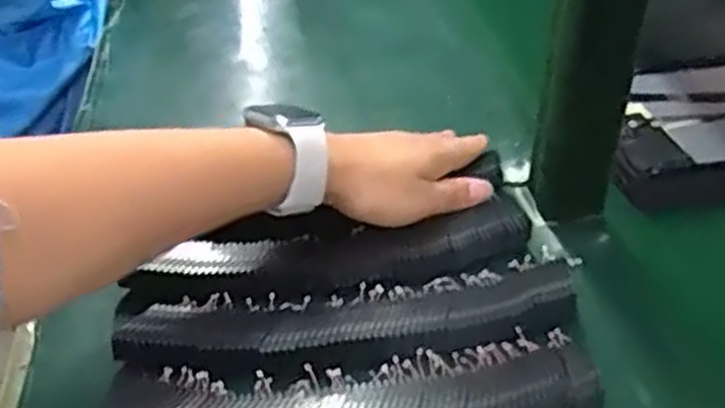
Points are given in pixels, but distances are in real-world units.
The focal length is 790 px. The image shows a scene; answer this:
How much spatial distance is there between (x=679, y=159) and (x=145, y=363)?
0.407 meters

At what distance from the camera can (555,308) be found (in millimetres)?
490

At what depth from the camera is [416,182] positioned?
0.518 metres

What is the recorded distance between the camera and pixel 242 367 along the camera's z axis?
44.7 cm

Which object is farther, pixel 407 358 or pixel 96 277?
pixel 407 358

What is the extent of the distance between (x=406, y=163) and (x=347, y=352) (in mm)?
131

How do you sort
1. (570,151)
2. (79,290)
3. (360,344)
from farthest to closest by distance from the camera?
(570,151), (360,344), (79,290)

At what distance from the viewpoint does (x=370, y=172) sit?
499 millimetres

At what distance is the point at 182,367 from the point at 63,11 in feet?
2.340

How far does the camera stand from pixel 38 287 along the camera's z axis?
1.215 feet

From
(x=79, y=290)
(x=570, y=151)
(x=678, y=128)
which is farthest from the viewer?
(x=678, y=128)

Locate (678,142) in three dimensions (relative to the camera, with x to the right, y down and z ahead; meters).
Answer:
(0.237, -0.048, 0.627)

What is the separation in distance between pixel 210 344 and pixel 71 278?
98 mm

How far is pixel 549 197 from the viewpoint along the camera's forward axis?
0.578 m

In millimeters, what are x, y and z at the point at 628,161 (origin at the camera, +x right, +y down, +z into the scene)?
(193, -32, 604)

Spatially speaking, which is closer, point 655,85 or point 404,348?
point 404,348

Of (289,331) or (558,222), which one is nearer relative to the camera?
(289,331)

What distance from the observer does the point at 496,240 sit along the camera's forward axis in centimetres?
53.3

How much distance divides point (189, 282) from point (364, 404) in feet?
0.450

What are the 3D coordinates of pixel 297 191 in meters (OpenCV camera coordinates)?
(-0.039, -0.008, 0.471)

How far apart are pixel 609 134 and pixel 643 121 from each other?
0.117 metres

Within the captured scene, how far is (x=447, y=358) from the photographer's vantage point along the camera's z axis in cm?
46.8

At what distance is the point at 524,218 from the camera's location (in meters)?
0.551
